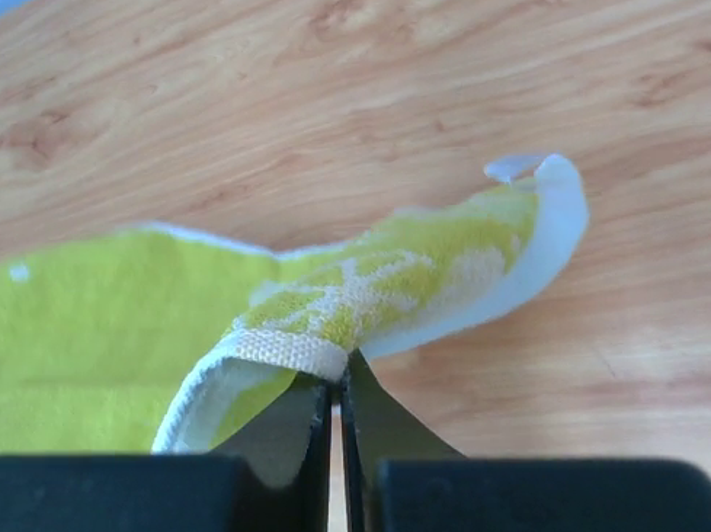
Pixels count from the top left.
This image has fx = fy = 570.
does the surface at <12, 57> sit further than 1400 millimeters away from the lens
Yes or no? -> No
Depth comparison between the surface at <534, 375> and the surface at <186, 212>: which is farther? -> The surface at <186, 212>
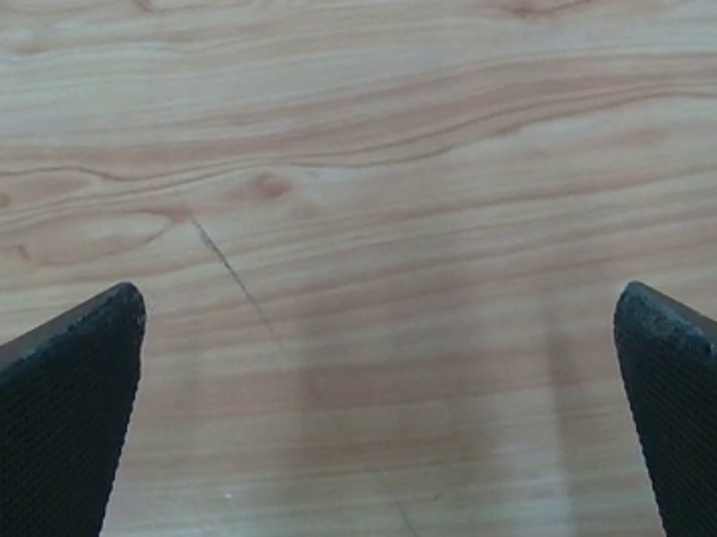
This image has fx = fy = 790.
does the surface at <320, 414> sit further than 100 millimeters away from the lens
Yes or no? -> Yes
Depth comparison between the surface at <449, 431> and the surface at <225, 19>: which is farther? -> The surface at <225, 19>
